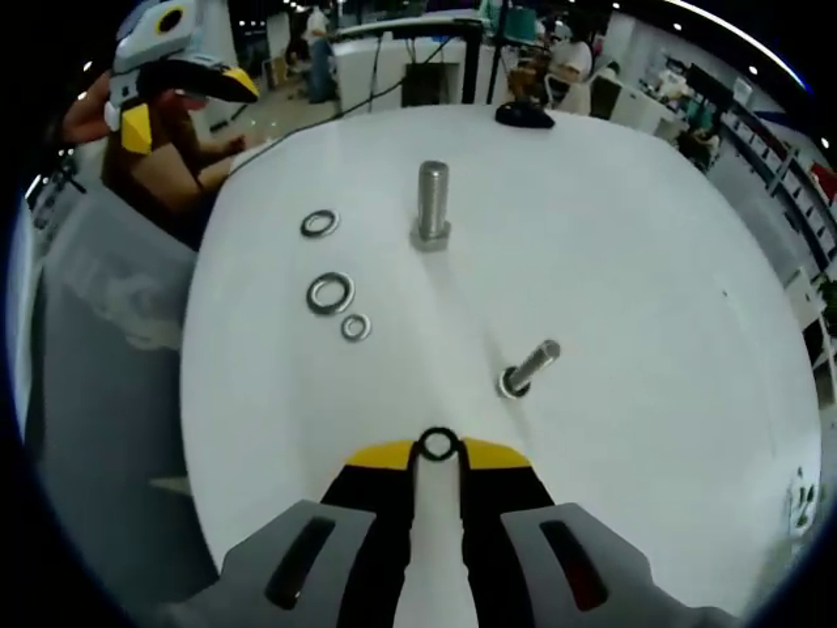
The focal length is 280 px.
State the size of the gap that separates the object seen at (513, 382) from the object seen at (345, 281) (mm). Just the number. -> 108
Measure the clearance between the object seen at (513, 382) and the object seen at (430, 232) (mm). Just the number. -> 101
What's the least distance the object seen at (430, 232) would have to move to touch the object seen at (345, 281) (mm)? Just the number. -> 56
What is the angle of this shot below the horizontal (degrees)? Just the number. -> 61
